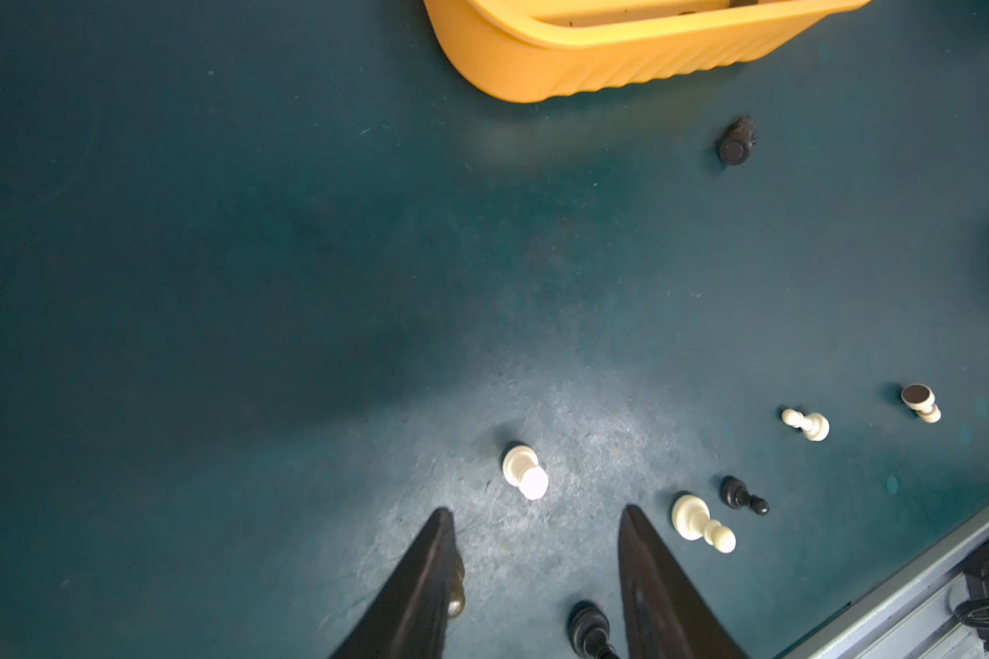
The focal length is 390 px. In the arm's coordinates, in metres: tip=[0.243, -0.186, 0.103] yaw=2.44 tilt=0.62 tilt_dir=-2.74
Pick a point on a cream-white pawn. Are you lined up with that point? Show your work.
Cream-white pawn: at (692, 521)
Going straight down, the gripper lands at: (475, 447)
Offset right in the image ≈ 0.113 m
Offset up in the image ≈ -0.041 m
Image right, in the arm's axes = (cos(yaw), sin(yaw)) = (cos(2.44), sin(2.44)) = (-0.764, 0.645)
Image up, in the arm's axes = (-sin(yaw), cos(yaw)) = (-0.645, -0.764)
Move = offset right × image right + offset up × image up = 0.113 × (-0.764, 0.645) + (-0.041) × (-0.645, -0.764) = (-0.060, 0.104) m
Target = tip + move = (0.243, -0.186) + (-0.060, 0.104) = (0.183, -0.082) m
Length of the move = √((-0.060)² + 0.104²) = 0.120 m
Lined up (within 0.02 m)? 0.120 ≥ 0.02, so no
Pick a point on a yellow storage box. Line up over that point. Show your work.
Yellow storage box: at (537, 39)
Going straight down, the gripper lands at: (475, 447)
Offset right in the image ≈ 0.009 m
Offset up in the image ≈ 0.143 m
Image right, in the arm's axes = (cos(yaw), sin(yaw)) = (cos(2.44), sin(2.44)) = (-0.764, 0.645)
Image up, in the arm's axes = (-sin(yaw), cos(yaw)) = (-0.645, -0.764)
Move = offset right × image right + offset up × image up = 0.009 × (-0.764, 0.645) + 0.143 × (-0.645, -0.764) = (-0.099, -0.103) m
Target = tip + move = (0.243, -0.186) + (-0.099, -0.103) = (0.144, -0.289) m
Length of the move = √((-0.099)² + (-0.103)²) = 0.143 m
Already lined up (within 0.02 m)? 0.143 ≥ 0.02, so no
